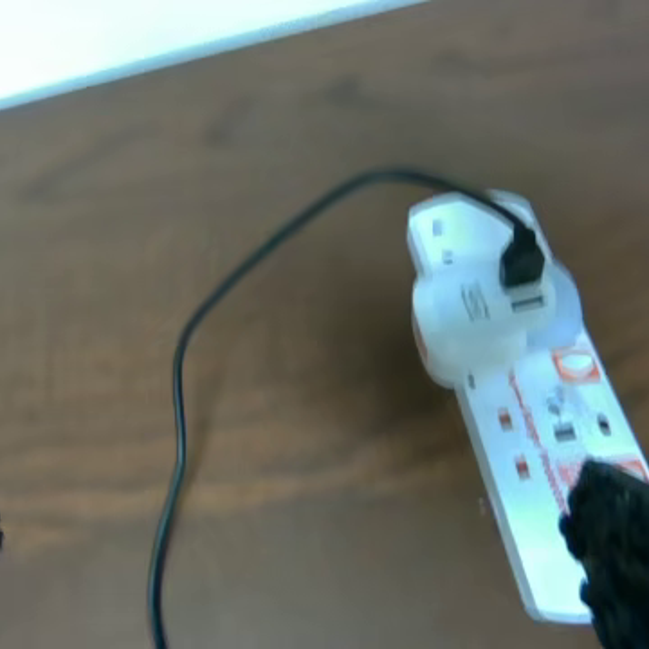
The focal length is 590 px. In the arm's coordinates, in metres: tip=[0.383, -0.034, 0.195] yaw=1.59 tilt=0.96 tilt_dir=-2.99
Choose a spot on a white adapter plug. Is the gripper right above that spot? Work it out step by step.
White adapter plug: pixel (502, 339)
Spot straight below the gripper: (334, 612)
Error right in the image: about 0.081 m
Error up in the image: about 0.101 m
Image right, in the arm's axes = (cos(yaw), sin(yaw)) = (cos(1.59), sin(1.59)) = (-0.019, 1.000)
Image up, in the arm's axes = (-sin(yaw), cos(yaw)) = (-1.000, -0.019)
Move = error right * image right + error up * image up = 0.081 * (-0.019, 1.000) + 0.101 * (-1.000, -0.019) = (-0.103, 0.079) m
Target = tip + move = (0.383, -0.034) + (-0.103, 0.079) = (0.280, 0.045) m
Length of the move = sqrt((-0.103)^2 + 0.079^2) = 0.130 m
Lined up (within 0.02 m)? 0.130 >= 0.02, so no
